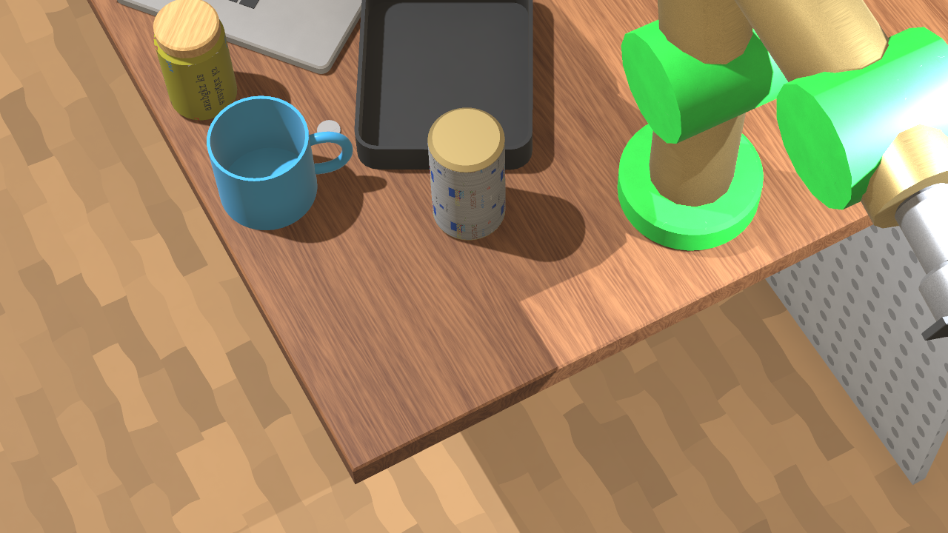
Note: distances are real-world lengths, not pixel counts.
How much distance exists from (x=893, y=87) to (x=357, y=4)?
0.660 metres

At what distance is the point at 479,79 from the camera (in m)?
1.781

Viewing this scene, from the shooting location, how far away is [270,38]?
1798 millimetres

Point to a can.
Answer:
(467, 173)

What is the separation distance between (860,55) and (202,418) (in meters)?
1.450

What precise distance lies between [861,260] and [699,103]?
90.3cm

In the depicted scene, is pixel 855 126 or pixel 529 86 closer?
pixel 855 126

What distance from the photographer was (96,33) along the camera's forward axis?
9.521 ft

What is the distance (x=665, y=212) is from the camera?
1.667 metres

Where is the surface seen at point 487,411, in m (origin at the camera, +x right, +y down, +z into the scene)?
(0.012, 0.126, 1.630)

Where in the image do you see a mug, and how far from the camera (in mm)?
[266, 151], 1744 mm

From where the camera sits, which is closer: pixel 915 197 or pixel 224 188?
pixel 915 197

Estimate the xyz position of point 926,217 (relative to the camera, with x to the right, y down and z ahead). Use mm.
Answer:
(313, -34, 1303)

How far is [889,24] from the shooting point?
1808 millimetres

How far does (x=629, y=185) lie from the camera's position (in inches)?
66.21

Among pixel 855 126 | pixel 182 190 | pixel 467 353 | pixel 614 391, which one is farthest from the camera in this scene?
pixel 182 190

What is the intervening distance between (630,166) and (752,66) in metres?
0.215

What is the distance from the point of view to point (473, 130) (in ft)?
5.281

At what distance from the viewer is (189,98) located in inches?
68.15
